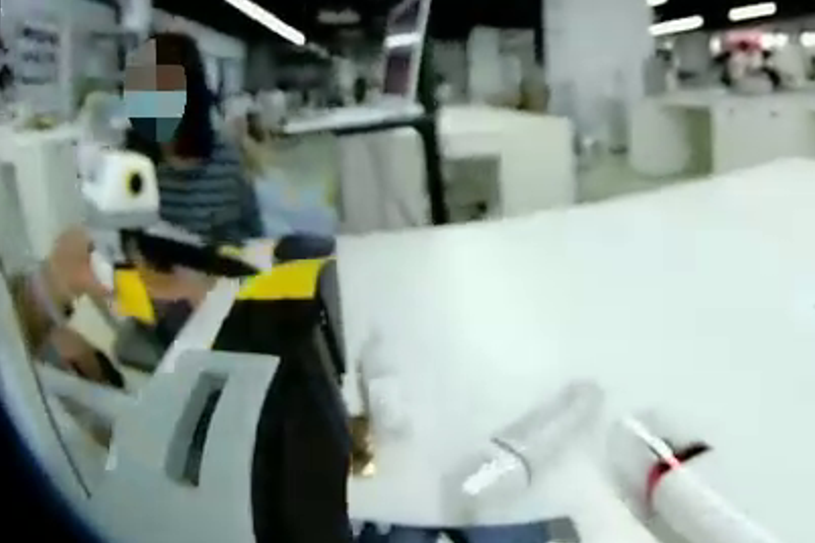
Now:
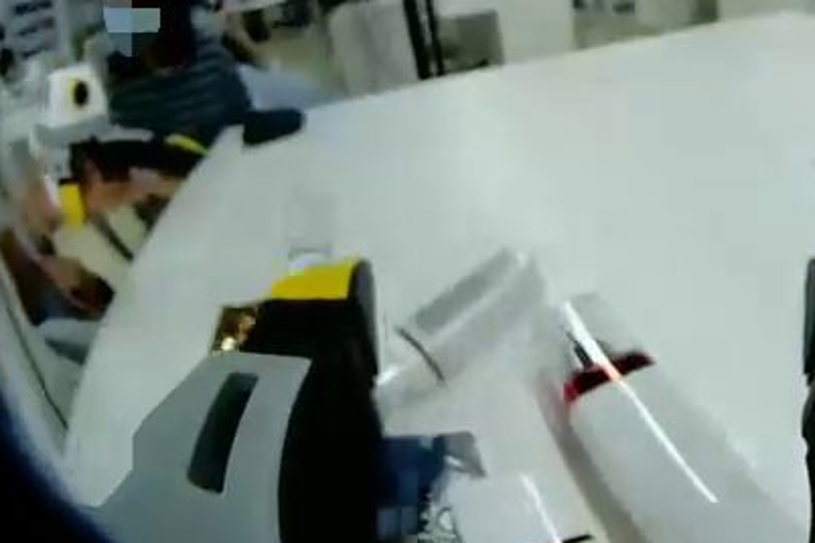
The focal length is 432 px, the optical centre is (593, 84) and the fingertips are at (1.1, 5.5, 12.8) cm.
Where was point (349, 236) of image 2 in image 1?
[411, 361]
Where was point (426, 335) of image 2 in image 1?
[517, 442]
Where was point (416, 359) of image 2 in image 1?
[512, 461]
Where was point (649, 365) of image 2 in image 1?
[708, 451]
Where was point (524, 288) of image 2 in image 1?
[593, 405]
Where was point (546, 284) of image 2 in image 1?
[611, 401]
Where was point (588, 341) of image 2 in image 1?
[654, 439]
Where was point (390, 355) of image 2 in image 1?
[483, 456]
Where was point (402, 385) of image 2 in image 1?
[503, 482]
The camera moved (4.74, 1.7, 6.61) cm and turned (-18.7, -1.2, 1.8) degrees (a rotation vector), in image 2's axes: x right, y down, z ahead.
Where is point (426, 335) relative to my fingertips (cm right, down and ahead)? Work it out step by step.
Match in image 1: (517, 442)
Lens distortion: too large to triangulate
Depth ≈ 15.8 cm
Right of the camera ≈ -7.4 cm
Down from the camera ≈ 11.2 cm
Offset = (right, down, depth) - fingertips = (-7.4, 11.2, 15.8) - (1.1, 5.5, 12.8) = (-8.5, 5.7, 3.0) cm
Would closing now pinch that exact spot? no
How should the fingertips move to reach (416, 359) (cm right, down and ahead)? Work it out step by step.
Match in image 1: (512, 461)
Lens distortion: too large to triangulate
Depth ≈ 14.8 cm
Right of the camera ≈ -7.7 cm
Down from the camera ≈ 12.0 cm
Offset = (right, down, depth) - fingertips = (-7.7, 12.0, 14.8) - (1.1, 5.5, 12.8) = (-8.8, 6.5, 2.0) cm
Would closing now pinch that exact spot? no
